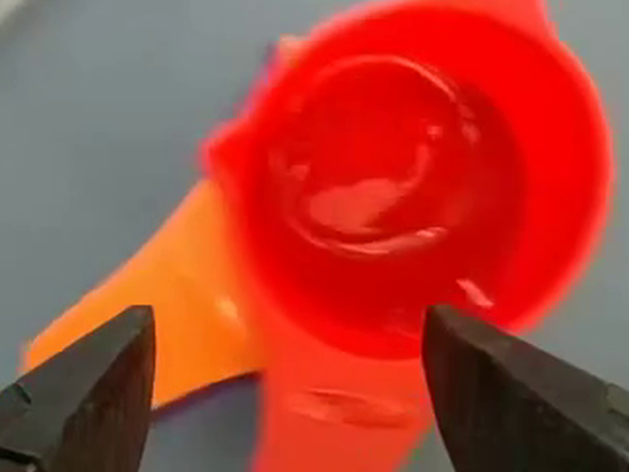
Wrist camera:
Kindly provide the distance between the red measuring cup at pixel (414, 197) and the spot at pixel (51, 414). About 120 millimetres.
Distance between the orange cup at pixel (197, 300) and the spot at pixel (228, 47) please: About 108 millimetres.
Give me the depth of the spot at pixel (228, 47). About 223 millimetres.
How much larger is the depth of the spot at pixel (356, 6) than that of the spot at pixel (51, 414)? About 162 millimetres.
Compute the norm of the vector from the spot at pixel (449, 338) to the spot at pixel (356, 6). About 162 millimetres.
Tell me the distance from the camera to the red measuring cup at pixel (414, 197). About 169 millimetres.
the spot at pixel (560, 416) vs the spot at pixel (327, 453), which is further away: The spot at pixel (327, 453).
